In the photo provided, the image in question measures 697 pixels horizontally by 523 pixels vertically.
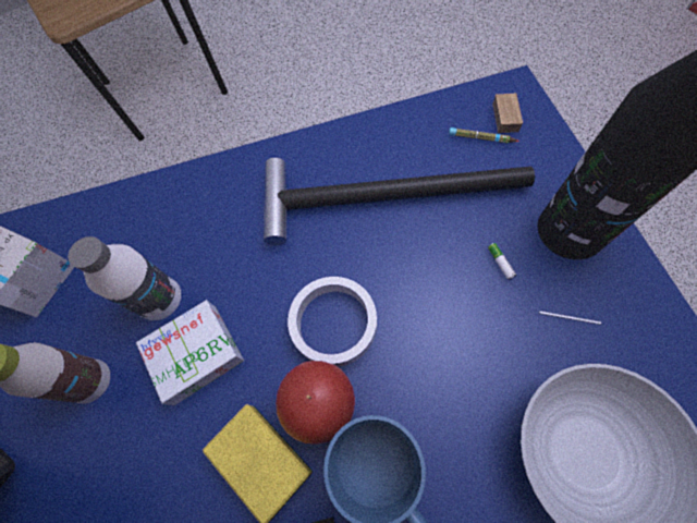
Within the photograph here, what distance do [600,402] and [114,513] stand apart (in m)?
0.477

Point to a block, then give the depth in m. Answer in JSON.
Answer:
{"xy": [508, 113], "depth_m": 0.527}

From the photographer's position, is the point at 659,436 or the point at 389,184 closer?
the point at 659,436

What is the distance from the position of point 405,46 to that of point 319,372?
169.5 centimetres

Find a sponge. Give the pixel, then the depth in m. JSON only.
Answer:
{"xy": [257, 463], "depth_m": 0.377}

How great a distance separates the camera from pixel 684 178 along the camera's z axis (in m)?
0.320

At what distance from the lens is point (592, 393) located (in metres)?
0.387

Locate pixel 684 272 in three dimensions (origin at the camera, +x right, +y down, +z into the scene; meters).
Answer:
(1.026, 0.035, 1.243)

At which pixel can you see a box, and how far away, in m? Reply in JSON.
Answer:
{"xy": [188, 353], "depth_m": 0.419}

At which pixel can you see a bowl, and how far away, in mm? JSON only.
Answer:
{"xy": [610, 449], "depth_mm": 380}

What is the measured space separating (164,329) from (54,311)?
0.160 metres

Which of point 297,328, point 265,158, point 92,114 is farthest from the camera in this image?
point 92,114

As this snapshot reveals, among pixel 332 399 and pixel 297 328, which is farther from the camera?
pixel 297 328

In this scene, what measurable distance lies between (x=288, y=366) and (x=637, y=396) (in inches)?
13.12

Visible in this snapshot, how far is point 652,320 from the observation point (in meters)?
0.427

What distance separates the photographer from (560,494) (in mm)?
362

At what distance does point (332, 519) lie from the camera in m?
0.368

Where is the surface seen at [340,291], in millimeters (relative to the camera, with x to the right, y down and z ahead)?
(-9, 34, 463)

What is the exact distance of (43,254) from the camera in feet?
1.496

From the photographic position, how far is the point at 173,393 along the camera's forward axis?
0.404m

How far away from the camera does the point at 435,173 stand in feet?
1.700
